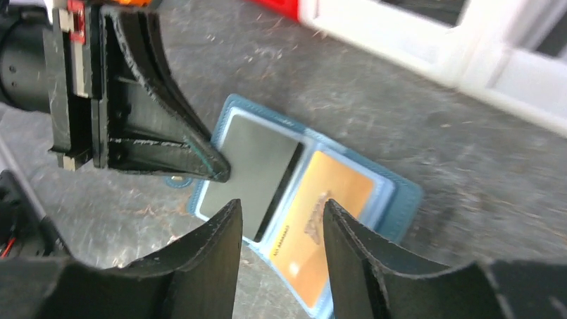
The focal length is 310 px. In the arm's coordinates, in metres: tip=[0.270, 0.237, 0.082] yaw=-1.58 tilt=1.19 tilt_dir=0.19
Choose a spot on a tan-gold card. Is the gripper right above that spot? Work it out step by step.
Tan-gold card: at (332, 181)
Spot straight below the gripper: (319, 214)
Offset right in the image ≈ 0.011 m
Offset up in the image ≈ 0.019 m
Image right, in the arm's axes = (cos(yaw), sin(yaw)) = (cos(-1.58), sin(-1.58)) = (-0.009, -1.000)
Image up, in the arm's axes = (-sin(yaw), cos(yaw)) = (1.000, -0.009)
Move = offset right × image right + offset up × image up = 0.011 × (-0.009, -1.000) + 0.019 × (1.000, -0.009) = (0.019, -0.011) m
New position = tip + move = (0.270, 0.237) + (0.019, -0.011) = (0.289, 0.226) m
Length of the move = √(0.019² + (-0.011)²) = 0.022 m
Lined up (within 0.02 m)? 0.022 ≥ 0.02, so no
